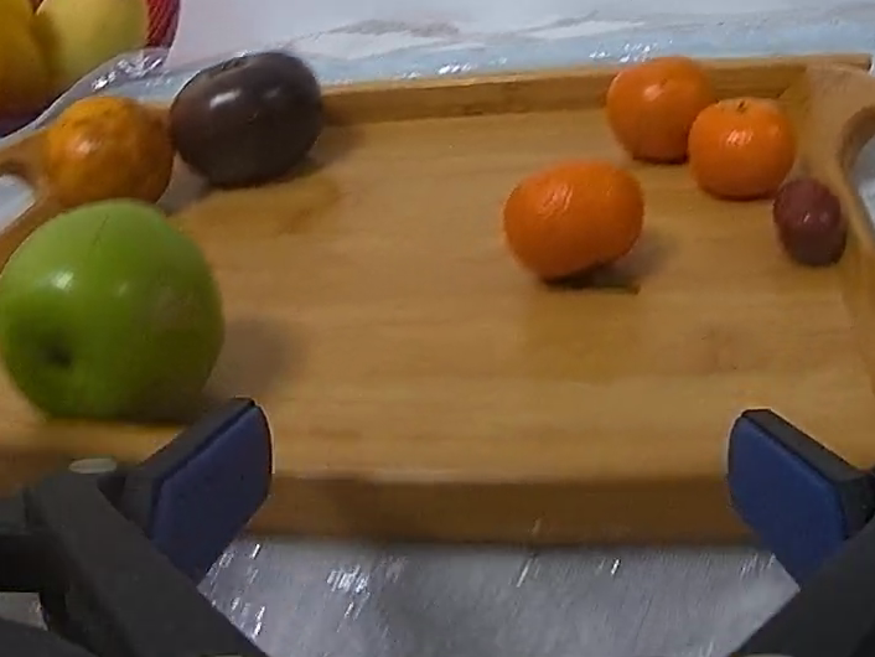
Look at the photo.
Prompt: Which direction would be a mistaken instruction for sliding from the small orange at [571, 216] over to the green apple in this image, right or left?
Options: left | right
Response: right

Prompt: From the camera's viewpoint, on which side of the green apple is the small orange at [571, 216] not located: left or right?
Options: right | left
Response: left

